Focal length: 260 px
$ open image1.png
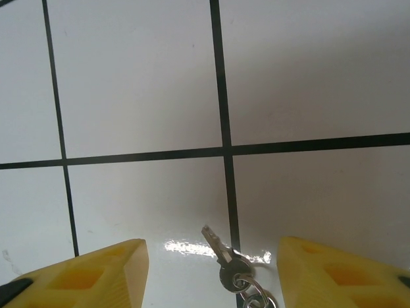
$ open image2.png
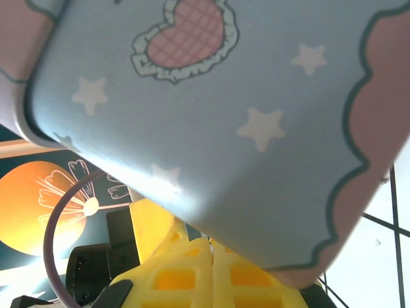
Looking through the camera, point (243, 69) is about 0.051 metres away.
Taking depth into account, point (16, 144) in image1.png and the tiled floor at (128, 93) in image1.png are 0.096 metres apart.
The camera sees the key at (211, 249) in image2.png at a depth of 0.079 metres.
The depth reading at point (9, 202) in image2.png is 0.698 metres.
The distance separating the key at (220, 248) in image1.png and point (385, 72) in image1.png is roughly 0.091 metres.
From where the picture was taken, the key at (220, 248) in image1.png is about 0.114 metres away.
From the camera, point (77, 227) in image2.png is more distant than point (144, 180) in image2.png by 0.667 metres.
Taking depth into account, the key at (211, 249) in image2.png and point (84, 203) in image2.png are 0.732 metres apart.
